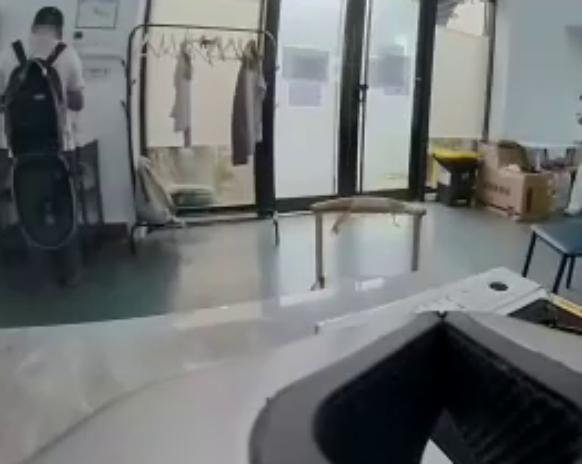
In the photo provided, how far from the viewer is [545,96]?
9.470ft

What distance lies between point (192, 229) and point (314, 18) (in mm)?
1985

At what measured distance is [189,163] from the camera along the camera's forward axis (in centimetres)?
285.2

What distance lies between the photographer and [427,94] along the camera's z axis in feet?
9.53

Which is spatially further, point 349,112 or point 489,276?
point 349,112

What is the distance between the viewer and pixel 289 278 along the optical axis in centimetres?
211.1

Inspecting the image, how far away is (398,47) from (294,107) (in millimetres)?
1147

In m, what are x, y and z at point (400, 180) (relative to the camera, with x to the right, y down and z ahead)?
(1.058, -0.490, 3.218)

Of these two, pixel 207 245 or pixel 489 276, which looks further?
pixel 207 245

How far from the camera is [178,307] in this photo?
6.183 ft

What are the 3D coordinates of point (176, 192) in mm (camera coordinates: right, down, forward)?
(-941, -301, 2942)

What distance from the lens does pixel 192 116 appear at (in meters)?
2.62

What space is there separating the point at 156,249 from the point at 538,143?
148.74 inches

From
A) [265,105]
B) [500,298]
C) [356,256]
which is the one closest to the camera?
[500,298]

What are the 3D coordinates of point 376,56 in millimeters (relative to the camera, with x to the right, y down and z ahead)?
(683, -1581, 2741)

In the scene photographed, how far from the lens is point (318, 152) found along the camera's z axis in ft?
9.77

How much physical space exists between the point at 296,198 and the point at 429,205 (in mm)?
1310

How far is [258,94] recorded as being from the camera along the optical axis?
2417 mm

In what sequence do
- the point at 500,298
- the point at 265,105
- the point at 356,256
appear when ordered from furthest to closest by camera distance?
the point at 265,105 → the point at 356,256 → the point at 500,298

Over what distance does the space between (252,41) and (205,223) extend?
58.28 inches

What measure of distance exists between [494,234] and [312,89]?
6.503ft

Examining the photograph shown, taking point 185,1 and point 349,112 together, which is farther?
point 349,112

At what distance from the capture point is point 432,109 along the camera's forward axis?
301.4 cm
